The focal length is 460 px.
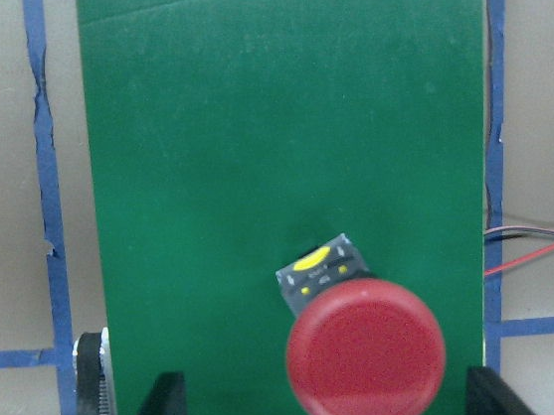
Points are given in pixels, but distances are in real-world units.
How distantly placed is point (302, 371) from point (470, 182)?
0.321ft

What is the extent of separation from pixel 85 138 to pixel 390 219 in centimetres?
16.4

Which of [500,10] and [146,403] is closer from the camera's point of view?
[146,403]

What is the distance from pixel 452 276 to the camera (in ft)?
0.601

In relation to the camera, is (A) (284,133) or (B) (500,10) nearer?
(A) (284,133)

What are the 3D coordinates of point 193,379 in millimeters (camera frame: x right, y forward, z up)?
(-33, 183, -68)

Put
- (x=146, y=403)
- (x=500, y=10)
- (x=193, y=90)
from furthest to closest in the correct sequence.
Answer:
1. (x=500, y=10)
2. (x=193, y=90)
3. (x=146, y=403)

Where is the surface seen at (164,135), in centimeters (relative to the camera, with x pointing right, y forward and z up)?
(-4.2, 17.4, 2.7)

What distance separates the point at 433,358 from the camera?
14.9cm

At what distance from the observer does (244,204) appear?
0.586 ft

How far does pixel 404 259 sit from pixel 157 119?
0.109m

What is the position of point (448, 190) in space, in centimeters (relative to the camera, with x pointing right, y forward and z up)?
(6.7, 18.1, 0.7)

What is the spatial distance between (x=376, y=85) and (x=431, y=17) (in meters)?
0.033

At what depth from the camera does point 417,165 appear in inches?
7.08

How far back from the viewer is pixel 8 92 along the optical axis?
24.2 centimetres

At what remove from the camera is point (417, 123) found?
179 mm

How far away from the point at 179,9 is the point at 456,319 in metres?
0.160

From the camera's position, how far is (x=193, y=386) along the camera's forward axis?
0.184 m

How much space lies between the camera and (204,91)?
0.174m

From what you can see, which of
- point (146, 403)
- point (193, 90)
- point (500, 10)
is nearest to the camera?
point (146, 403)

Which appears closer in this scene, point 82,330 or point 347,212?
point 347,212

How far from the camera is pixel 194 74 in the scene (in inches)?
6.82

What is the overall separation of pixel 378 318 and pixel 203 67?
0.358 feet
